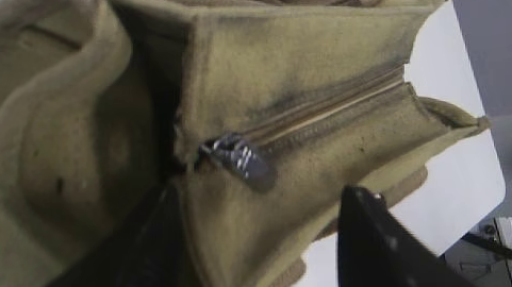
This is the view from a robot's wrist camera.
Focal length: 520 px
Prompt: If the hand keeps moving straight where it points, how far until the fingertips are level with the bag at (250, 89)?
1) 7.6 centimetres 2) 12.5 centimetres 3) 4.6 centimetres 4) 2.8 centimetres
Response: 4

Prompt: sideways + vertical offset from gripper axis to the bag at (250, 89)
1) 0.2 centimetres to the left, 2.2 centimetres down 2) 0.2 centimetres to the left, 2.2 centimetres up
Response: 2

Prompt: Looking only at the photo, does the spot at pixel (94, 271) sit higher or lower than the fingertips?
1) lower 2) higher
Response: 1

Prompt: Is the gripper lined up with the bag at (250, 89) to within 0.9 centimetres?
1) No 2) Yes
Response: 1

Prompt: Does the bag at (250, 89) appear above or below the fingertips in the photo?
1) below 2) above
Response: 2

